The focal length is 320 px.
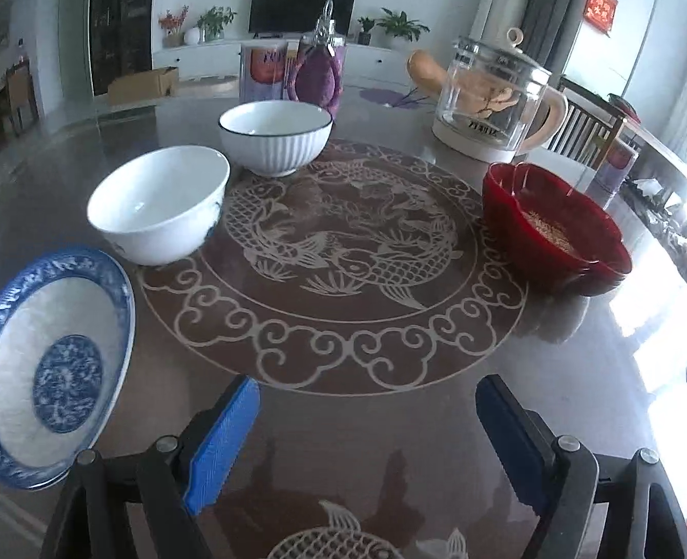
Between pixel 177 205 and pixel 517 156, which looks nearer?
pixel 177 205

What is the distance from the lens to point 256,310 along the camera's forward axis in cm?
20.1

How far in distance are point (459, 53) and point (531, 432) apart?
1.578ft

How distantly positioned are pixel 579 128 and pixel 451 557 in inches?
95.24

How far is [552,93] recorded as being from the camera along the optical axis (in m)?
0.358

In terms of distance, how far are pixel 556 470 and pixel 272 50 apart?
46.2cm

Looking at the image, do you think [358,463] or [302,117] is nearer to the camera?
[358,463]

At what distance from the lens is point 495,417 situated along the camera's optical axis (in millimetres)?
89

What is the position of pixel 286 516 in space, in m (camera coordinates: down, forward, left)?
(0.114, 0.121, 0.030)

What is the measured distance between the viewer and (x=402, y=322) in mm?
208

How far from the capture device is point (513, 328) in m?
0.215

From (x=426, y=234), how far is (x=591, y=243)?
0.674 ft

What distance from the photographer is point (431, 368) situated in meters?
0.187

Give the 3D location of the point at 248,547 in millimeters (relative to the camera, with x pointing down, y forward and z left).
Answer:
(127, 106, 49)

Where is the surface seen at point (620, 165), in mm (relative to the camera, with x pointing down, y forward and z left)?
(-254, 444, -579)

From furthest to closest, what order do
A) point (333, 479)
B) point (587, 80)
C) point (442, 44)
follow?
point (442, 44), point (587, 80), point (333, 479)

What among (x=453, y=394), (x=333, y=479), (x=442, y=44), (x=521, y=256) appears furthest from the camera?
(x=442, y=44)

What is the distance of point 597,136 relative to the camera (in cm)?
139.9

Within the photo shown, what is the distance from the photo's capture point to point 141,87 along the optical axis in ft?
6.207

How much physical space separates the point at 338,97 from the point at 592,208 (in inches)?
13.95

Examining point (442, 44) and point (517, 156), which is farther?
point (442, 44)

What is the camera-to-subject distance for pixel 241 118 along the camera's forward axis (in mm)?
294

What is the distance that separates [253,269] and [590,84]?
9.239 ft
